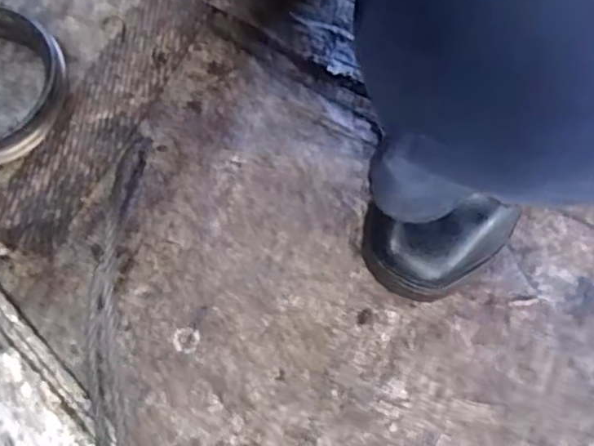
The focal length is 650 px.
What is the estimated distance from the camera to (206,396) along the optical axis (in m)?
0.521

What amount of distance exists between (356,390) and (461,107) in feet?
1.233

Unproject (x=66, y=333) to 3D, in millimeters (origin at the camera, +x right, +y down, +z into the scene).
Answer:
(-190, 91, 514)

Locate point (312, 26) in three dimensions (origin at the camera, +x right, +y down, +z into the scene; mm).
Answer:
(13, -192, 636)

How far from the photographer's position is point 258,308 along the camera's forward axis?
0.544 metres

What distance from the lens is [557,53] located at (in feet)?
0.589

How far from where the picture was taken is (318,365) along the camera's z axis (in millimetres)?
536

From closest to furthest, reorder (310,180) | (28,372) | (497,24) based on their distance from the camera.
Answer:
(497,24) → (28,372) → (310,180)

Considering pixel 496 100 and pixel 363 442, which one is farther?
pixel 363 442

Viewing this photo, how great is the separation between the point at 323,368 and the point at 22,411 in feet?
0.799

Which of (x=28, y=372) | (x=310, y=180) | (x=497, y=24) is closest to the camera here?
(x=497, y=24)

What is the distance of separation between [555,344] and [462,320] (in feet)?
0.239

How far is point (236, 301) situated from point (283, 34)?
10.50 inches

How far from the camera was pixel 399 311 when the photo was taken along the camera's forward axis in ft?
1.817

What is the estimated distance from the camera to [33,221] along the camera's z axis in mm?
544

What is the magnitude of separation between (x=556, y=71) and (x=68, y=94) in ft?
1.628

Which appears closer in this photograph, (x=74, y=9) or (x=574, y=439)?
(x=574, y=439)

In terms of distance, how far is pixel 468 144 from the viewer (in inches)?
7.95

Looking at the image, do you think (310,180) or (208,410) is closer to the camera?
(208,410)

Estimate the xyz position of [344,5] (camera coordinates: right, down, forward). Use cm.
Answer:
(4.4, -21.4, 64.2)

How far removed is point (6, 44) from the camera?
59.4 centimetres

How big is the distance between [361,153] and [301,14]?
158mm

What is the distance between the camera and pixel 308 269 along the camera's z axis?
55.6 cm
